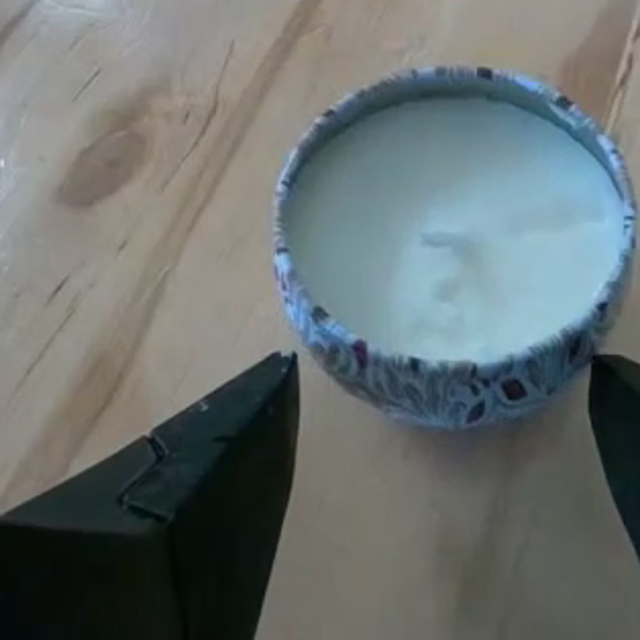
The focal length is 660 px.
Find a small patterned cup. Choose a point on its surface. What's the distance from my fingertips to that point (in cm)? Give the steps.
Where the fingertips would meet: pixel (444, 395), depth ≈ 11.0 cm
Small patterned cup: pixel (441, 394), depth ≈ 10.1 cm
Ahead = object depth − fingertip depth = 10.1 − 11.0 = -0.9 cm
Right of the fingertips ≈ -0.1 cm
Down from the fingertips ≈ -0.2 cm
Total distance = √(ahead² + right² + down²) = √((-0.9)² + (-0.1)² + (-0.2)²) = 0.9 cm
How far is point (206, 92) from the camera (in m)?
0.173
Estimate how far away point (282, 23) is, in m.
0.184
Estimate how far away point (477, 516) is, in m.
0.121
